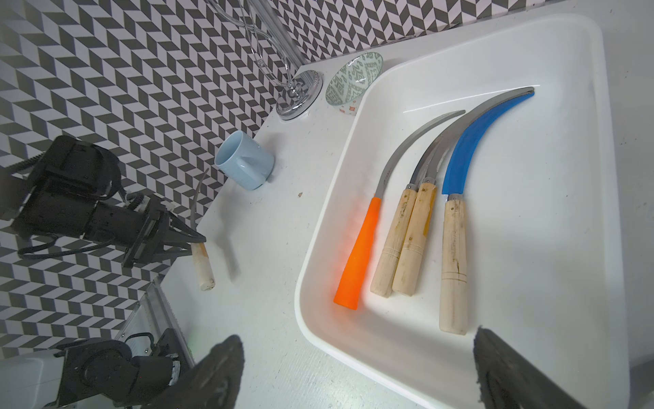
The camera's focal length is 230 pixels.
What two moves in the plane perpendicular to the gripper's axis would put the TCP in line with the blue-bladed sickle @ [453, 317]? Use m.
right 0.098m, down 0.082m
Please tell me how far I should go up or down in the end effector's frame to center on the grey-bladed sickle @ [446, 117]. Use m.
up 0.055m
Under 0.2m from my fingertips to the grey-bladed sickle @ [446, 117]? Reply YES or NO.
NO
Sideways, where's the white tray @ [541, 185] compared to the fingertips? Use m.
right 0.201m
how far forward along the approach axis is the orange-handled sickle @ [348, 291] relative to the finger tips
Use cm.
14.2cm
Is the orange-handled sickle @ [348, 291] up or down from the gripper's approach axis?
down
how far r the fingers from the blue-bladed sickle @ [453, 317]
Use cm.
15.1cm
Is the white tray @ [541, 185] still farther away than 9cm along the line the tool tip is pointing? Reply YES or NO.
YES
